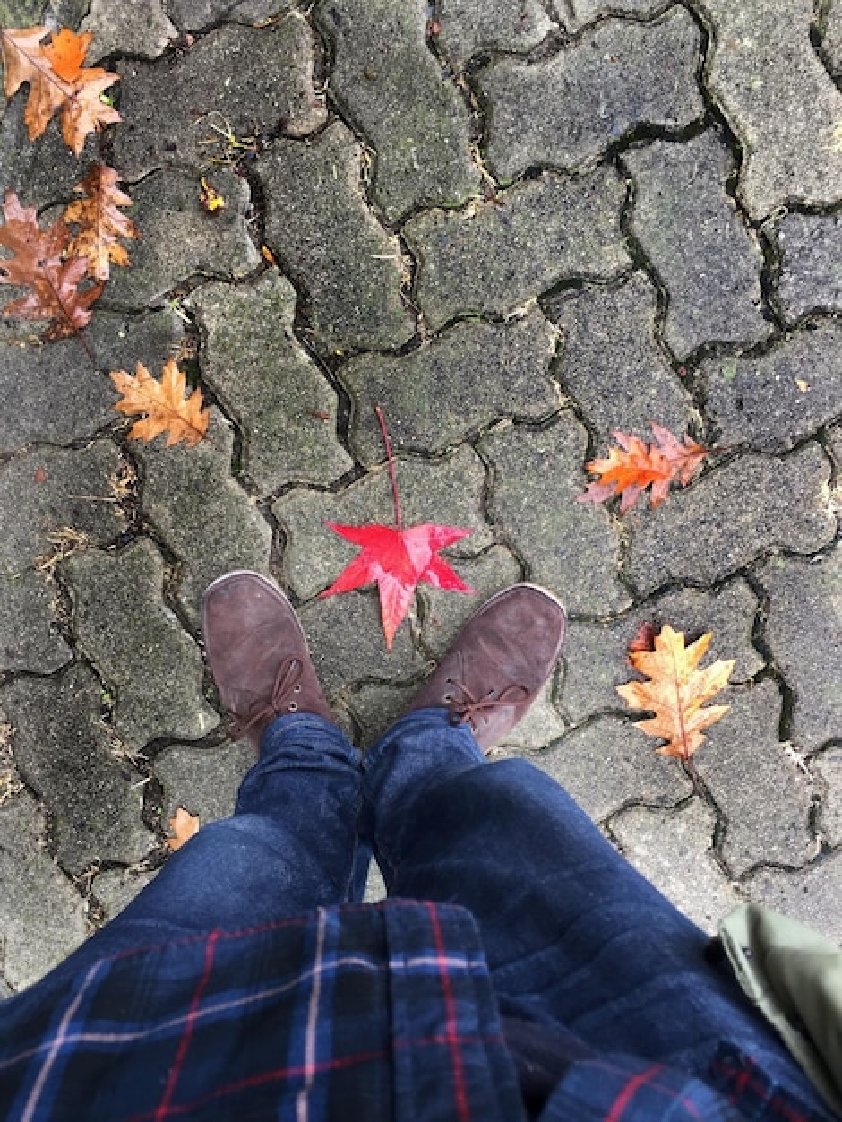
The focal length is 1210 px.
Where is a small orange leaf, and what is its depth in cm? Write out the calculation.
Location: (676, 690)
Opposite edges: (667, 624), (679, 759)
Size in the image = √((679 - 667)² + (759 - 624)²) = 136 px
Physical size ≈ 12.2 cm
Distance = focal length × physical size / size in the image = 1210 × 12.2 / 136 = 108.5 cm
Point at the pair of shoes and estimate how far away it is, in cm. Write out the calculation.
Location: (457, 685)
Opposite edges: (206, 649), (554, 664)
Size in the image = √((554 - 206)² + (664 - 649)²) = 348 px
Physical size ≈ 31.0 cm
Distance = focal length × physical size / size in the image = 1210 × 31.0 / 348 = 107.8 cm
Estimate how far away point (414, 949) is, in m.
0.73
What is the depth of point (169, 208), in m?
1.05
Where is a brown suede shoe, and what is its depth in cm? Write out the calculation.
Location: (258, 653)
Opposite edges: (228, 574), (282, 716)
Size in the image = √((282 - 228)² + (716 - 574)²) = 152 px
Physical size ≈ 13.5 cm
Distance = focal length × physical size / size in the image = 1210 × 13.5 / 152 = 107.5 cm
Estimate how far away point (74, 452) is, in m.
1.08
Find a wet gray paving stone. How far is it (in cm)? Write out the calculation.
Location: (334, 242)
Opposite edges: (294, 140), (375, 346)
Size in the image = √((375 - 294)² + (346 - 140)²) = 221 px
Physical size ≈ 19.2 cm
Distance = focal length × physical size / size in the image = 1210 × 19.2 / 221 = 105.1 cm
